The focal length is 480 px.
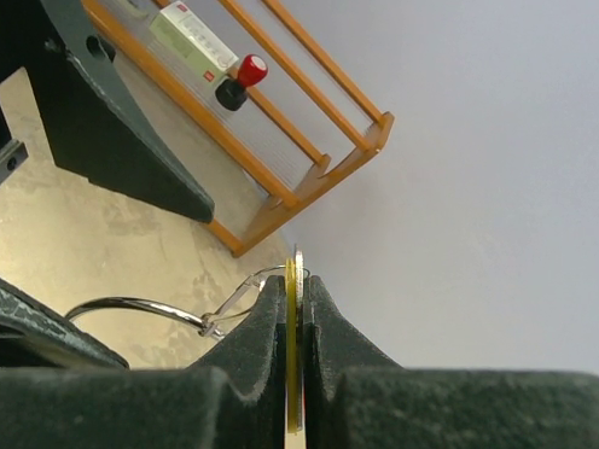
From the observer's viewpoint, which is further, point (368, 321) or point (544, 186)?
point (368, 321)

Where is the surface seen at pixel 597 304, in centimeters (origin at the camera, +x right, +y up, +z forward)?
(38.1, -10.3, 60.0)

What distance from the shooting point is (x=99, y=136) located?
0.19 metres

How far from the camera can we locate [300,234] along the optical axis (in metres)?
0.86

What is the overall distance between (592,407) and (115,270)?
2.042ft

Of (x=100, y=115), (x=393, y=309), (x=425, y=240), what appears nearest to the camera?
(x=100, y=115)

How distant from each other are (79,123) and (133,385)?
0.18 meters

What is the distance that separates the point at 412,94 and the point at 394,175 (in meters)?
0.12

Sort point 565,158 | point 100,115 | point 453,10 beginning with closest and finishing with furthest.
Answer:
point 100,115 < point 565,158 < point 453,10

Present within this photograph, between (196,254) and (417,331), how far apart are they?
0.37 metres

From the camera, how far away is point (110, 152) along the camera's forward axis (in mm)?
195

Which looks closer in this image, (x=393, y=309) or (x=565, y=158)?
(x=565, y=158)

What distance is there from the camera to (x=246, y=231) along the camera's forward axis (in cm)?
78.1

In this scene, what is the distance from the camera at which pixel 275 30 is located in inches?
24.50

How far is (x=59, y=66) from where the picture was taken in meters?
0.17

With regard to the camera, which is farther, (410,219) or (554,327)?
(410,219)

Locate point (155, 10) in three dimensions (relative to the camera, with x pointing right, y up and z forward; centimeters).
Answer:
(-19.0, 28.2, 62.4)

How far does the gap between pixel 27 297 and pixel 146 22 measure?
57.6 centimetres

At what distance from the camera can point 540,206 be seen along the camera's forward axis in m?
0.62

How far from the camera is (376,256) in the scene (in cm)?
78.0

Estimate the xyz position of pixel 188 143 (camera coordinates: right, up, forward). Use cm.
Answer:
(-18.6, 13.7, 80.0)

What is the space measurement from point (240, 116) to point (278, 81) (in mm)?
168

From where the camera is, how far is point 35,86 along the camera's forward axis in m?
0.18
